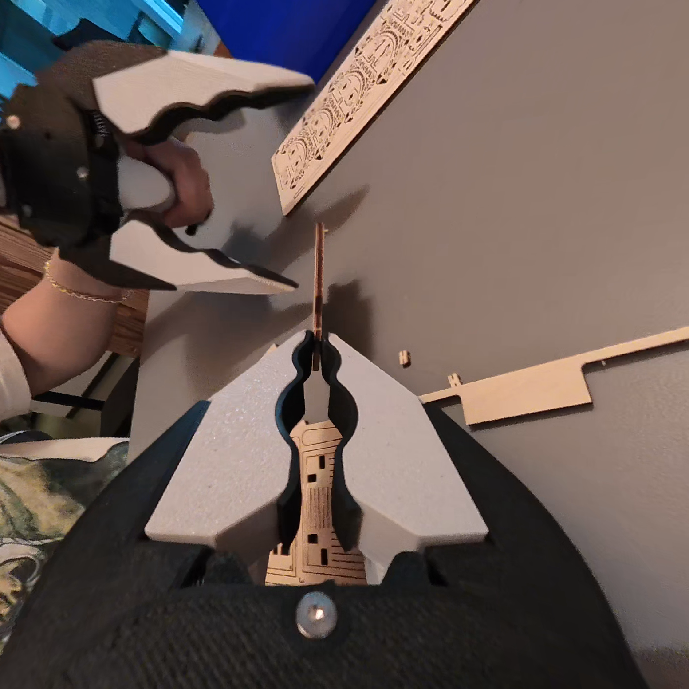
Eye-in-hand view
**Question:** Let me know the depth of the spot at (83, 375). Measure in centimetres. No need to be exact.
**Answer:** Estimated at 291 cm.

**Question:** what is the distance from camera to the spot at (246, 167) minus the distance to the spot at (685, 295)
Measure in centimetres. No need to be exact.
**Answer:** by 26 cm

**Question:** The spot at (367, 307) closer than the spot at (511, 251)? Yes or no?
**Answer:** No

